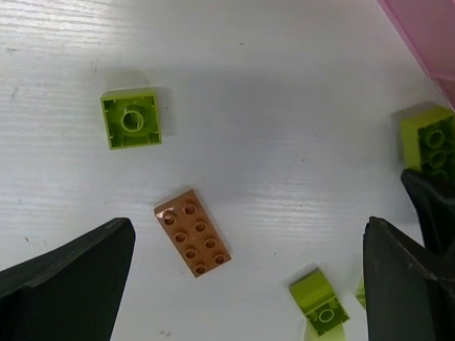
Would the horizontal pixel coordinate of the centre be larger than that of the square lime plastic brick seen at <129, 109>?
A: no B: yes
B
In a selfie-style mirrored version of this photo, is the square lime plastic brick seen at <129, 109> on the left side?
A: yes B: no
B
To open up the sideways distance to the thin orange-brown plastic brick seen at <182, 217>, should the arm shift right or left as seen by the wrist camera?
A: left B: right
B
